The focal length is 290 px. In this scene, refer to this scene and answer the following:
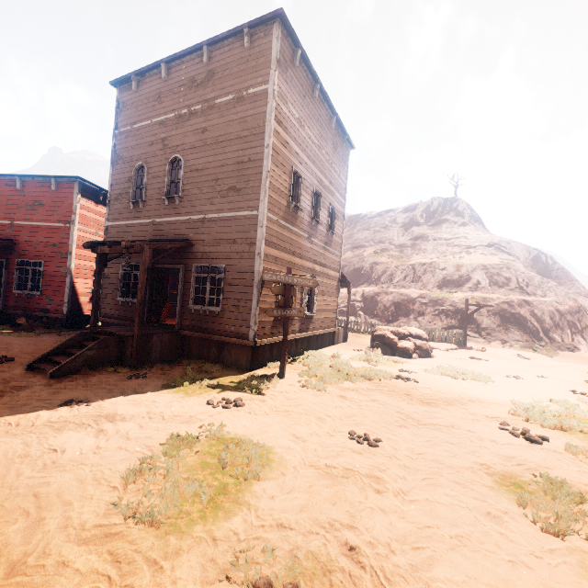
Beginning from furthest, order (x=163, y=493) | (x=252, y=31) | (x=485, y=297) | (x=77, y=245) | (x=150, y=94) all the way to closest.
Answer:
(x=485, y=297) > (x=77, y=245) > (x=150, y=94) > (x=252, y=31) > (x=163, y=493)

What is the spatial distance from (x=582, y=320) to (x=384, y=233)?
27.9m

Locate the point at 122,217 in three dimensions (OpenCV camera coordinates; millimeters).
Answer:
(-7108, -3182, 12195)

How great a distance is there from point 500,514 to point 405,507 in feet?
3.79

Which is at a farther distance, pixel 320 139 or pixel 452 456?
pixel 320 139

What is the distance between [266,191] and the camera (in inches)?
360

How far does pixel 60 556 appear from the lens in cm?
262

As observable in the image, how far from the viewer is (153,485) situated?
3705 mm

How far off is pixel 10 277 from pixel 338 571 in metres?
17.4

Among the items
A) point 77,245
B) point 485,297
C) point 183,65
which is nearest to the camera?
point 183,65

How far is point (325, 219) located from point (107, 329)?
983 cm

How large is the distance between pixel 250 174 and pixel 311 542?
30.0ft

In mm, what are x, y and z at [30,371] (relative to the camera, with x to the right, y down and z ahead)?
(-6893, 2033, 7699)

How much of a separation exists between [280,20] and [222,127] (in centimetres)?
363

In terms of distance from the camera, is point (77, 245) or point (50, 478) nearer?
point (50, 478)

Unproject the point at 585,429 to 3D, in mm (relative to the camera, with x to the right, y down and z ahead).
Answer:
(6480, 3010, 6531)

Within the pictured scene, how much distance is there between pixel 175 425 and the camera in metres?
5.26

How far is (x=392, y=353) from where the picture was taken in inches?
552

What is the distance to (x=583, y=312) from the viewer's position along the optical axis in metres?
22.9

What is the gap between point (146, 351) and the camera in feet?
29.9

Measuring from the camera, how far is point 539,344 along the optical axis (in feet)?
65.3

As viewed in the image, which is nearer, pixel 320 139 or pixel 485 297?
pixel 320 139

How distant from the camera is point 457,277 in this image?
26.4m
